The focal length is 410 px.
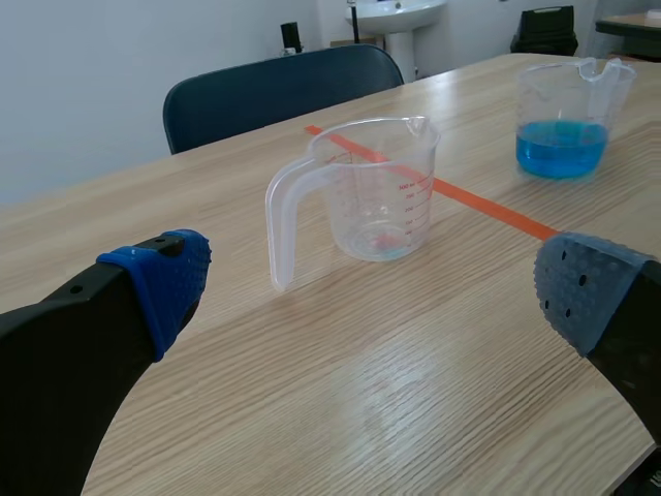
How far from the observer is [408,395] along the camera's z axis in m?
0.22

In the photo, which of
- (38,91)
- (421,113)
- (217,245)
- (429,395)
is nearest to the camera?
(429,395)

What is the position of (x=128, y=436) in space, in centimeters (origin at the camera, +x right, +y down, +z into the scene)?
(-11.0, 9.7, 21.6)

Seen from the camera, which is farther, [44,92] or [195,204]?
[44,92]

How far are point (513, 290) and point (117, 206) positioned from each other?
433 mm

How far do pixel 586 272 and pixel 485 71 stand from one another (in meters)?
0.78

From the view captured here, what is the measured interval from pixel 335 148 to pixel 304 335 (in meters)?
0.14

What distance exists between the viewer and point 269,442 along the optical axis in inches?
8.02

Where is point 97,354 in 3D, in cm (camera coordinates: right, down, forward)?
(-4.4, 1.8, 7.4)

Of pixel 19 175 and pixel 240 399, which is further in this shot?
pixel 19 175

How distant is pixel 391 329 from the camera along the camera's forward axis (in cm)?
25.7

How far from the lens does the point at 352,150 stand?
31.6cm

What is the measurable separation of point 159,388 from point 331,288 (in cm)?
12.9

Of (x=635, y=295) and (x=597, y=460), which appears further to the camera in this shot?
(x=597, y=460)

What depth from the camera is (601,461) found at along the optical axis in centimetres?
17.6

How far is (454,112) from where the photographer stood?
0.58 meters

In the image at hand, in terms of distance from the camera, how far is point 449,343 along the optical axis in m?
0.24

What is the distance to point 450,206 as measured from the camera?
370mm

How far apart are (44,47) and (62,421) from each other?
180.8 centimetres

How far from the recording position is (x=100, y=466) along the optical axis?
0.20 meters

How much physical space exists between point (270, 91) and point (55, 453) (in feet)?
2.42

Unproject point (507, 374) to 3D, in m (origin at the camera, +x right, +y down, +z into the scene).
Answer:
(0.094, 0.065, 0.219)

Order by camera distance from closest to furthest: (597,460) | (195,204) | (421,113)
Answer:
1. (597,460)
2. (195,204)
3. (421,113)
